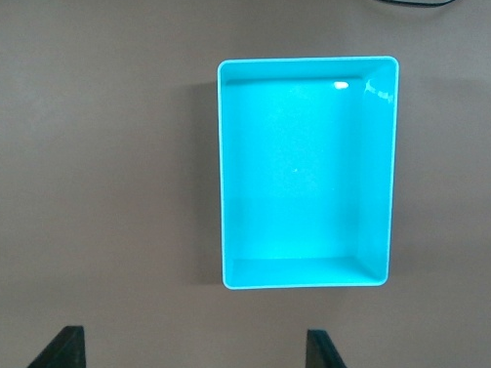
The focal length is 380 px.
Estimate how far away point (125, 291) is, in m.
0.658
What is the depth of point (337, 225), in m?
0.637
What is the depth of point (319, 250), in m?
0.644
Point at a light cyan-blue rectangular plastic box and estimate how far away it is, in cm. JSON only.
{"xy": [306, 124], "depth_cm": 60.9}
